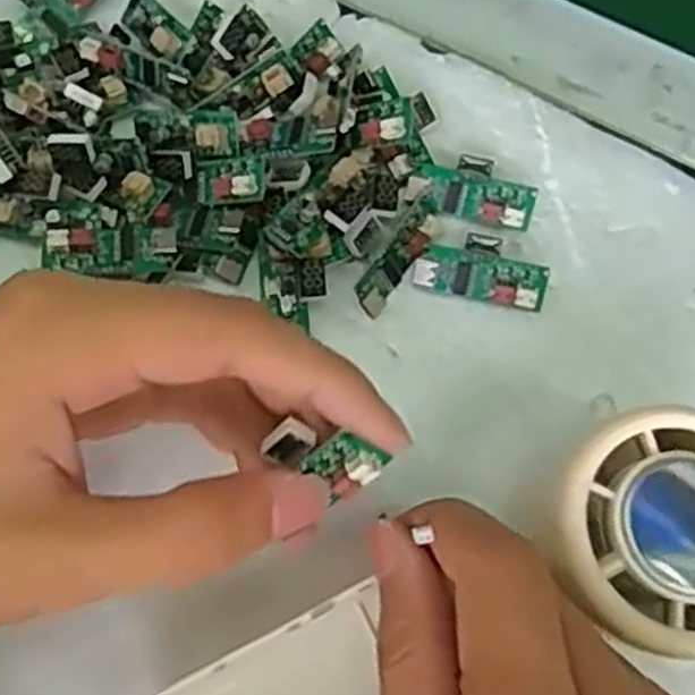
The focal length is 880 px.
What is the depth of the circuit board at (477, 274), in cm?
27.2
